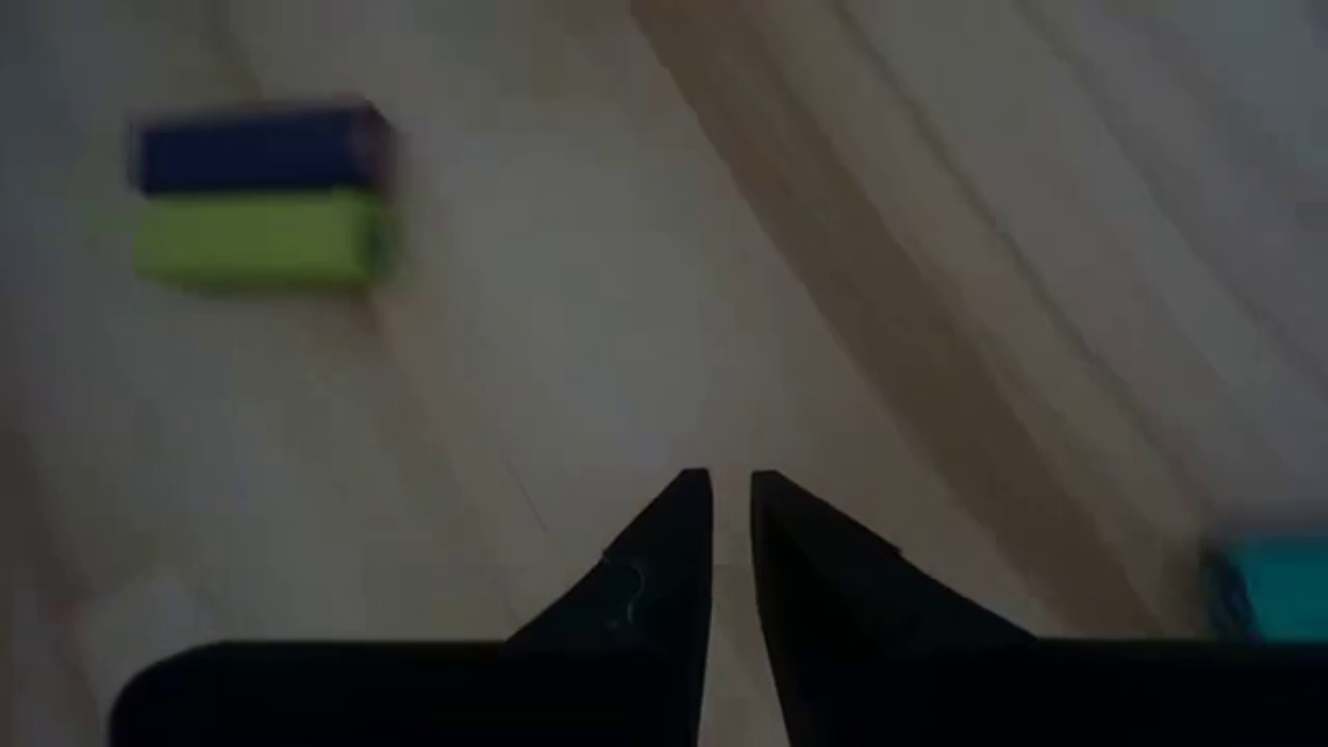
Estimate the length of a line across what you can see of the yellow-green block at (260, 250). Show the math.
Actual size ≈ 2.6 cm
Edges: (260, 194), (260, 283)
Apparent size = 283 - 194 = 89 px
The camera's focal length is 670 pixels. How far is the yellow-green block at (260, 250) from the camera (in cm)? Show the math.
Distance from the camera = focal length · actual size / apparent size = 670 · 2.6 / 89 = 19.6 cm
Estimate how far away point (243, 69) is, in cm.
21.8
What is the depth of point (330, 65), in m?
0.212
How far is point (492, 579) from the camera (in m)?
0.185
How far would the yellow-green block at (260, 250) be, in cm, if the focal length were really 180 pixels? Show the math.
Distance from the camera = focal length · actual size / apparent size = 180 · 2.6 / 89 = 5.3 cm
